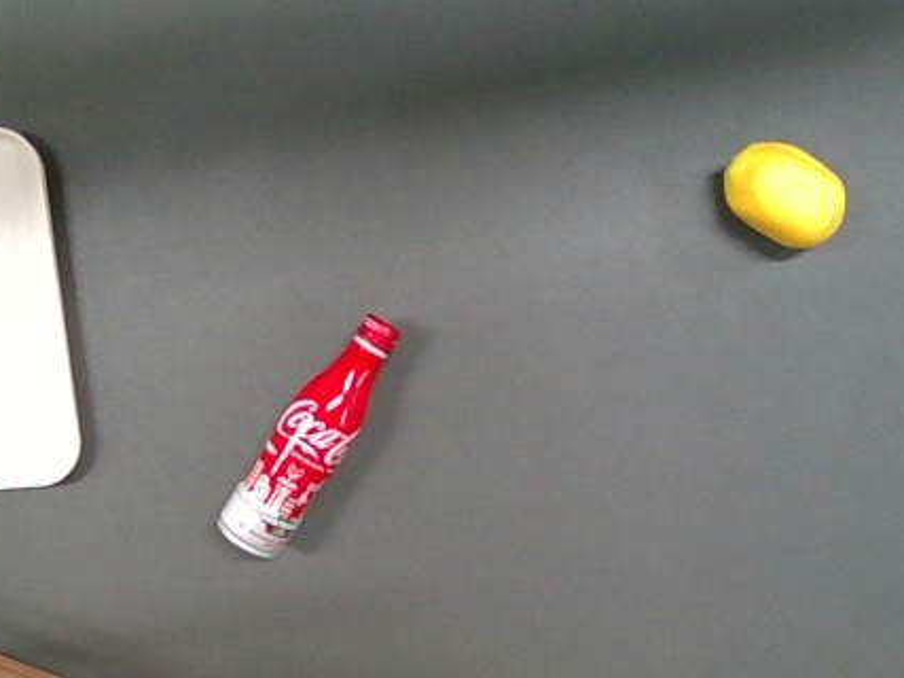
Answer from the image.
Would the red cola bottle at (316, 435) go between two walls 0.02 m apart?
No.
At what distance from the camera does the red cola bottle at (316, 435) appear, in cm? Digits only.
57.4
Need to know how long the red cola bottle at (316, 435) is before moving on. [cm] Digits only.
19.4
